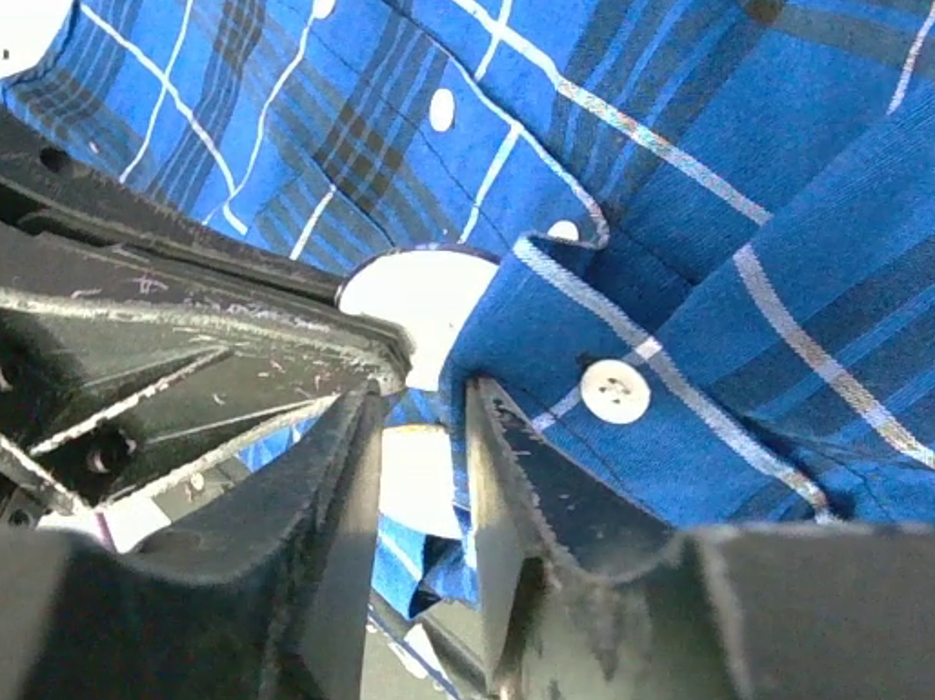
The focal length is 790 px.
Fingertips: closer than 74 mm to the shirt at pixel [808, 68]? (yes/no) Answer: No.
